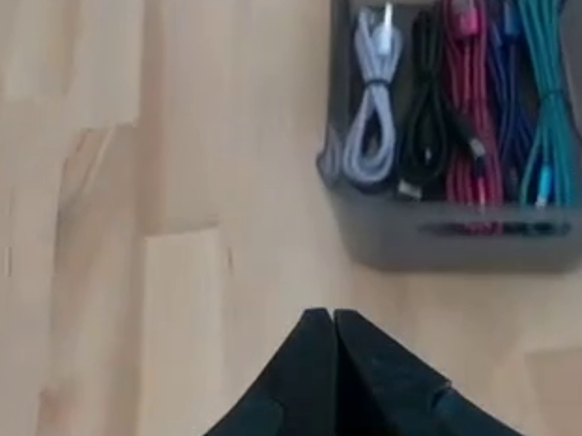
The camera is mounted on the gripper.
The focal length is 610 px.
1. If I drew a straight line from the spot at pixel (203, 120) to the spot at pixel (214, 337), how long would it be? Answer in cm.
about 13.3 cm
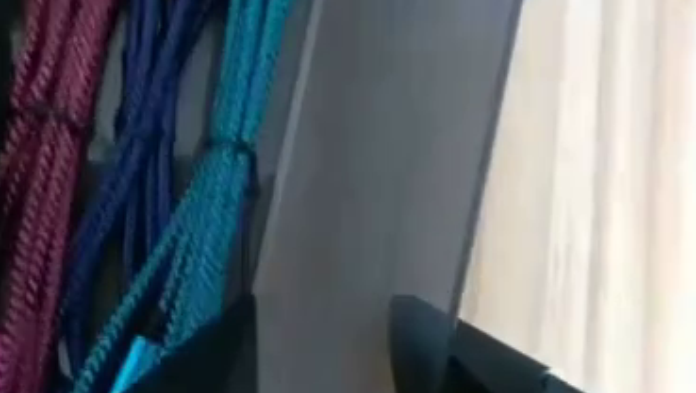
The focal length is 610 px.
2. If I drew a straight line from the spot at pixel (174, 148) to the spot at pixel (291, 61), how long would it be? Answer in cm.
about 3.5 cm
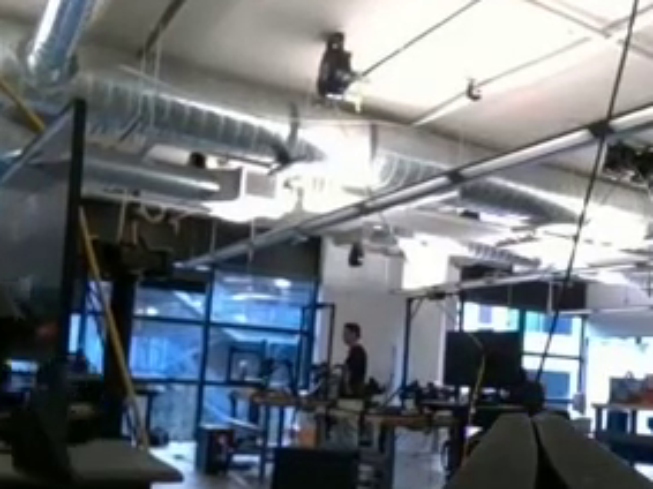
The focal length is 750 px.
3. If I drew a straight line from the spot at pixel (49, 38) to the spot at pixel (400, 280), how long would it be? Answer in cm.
about 250.9 cm
